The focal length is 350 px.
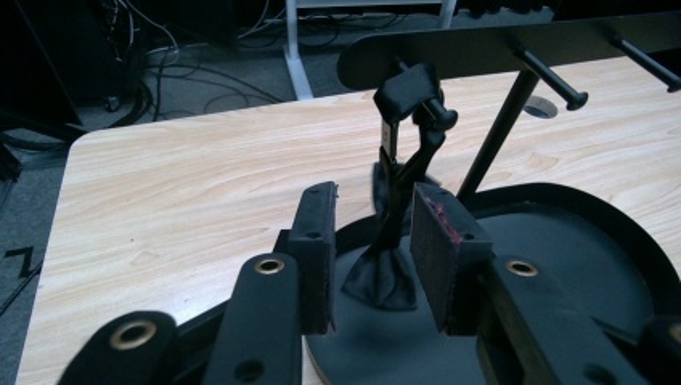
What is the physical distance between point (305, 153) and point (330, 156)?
26 mm

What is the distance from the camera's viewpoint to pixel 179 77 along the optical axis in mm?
1475

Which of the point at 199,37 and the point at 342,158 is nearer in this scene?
the point at 342,158

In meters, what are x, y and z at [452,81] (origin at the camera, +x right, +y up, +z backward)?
(0.153, 0.154, -0.478)

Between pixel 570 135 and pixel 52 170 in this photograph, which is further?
pixel 52 170

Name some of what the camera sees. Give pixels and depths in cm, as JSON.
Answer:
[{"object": "free pegs", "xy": [554, 79], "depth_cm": 14.9}]

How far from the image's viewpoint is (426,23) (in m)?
1.94

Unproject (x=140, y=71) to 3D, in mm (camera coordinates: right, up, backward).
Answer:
(-815, 495, -1409)

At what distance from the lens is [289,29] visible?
1.48 meters

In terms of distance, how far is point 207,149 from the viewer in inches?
14.51

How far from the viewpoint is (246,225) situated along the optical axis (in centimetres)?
31.2

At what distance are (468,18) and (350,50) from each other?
7.350 feet

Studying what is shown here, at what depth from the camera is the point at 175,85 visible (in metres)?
1.44

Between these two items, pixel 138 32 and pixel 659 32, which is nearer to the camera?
pixel 659 32

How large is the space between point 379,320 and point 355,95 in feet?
0.94

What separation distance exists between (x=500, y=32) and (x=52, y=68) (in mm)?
1299

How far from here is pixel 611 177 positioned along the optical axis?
37.8 centimetres

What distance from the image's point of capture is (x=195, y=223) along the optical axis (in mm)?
310
